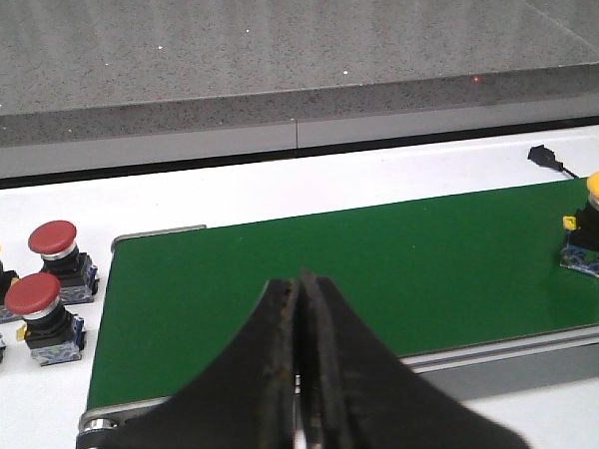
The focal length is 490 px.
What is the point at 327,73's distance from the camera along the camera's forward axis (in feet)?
1.876

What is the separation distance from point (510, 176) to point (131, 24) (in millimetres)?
563

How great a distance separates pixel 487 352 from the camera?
33.3 cm

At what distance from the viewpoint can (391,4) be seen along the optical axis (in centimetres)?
74.0

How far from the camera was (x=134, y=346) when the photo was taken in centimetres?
33.4

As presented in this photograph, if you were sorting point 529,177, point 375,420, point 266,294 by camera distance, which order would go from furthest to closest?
point 529,177
point 266,294
point 375,420

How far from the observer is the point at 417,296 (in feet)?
1.177

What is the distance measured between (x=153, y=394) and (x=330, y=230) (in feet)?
0.608

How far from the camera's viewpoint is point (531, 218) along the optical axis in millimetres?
414

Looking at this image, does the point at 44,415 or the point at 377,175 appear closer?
the point at 44,415

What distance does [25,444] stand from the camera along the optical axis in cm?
35.9

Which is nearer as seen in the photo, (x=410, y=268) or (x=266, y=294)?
(x=266, y=294)

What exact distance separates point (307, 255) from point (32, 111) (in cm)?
35.5

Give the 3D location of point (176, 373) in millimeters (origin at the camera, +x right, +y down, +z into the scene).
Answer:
(-79, 95, 319)

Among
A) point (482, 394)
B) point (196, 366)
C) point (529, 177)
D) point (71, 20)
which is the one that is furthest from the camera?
point (71, 20)

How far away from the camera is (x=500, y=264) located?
14.85 inches

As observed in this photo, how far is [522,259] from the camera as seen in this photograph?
1.247ft

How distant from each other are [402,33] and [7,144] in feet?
1.668

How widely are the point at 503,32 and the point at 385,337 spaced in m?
0.500

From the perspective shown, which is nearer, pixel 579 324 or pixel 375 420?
pixel 375 420

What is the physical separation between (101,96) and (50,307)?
27.4 cm

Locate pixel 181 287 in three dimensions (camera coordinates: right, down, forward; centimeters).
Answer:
(-8.9, 4.8, 37.2)

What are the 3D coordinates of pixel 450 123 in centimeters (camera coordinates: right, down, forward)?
(19.2, -12.9, 61.9)
